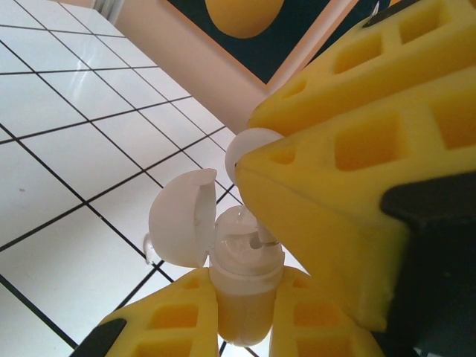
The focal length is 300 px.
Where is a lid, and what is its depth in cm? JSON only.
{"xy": [182, 213], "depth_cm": 7.6}
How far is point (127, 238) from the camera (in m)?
0.305
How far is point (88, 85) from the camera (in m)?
0.448
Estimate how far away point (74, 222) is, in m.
0.282
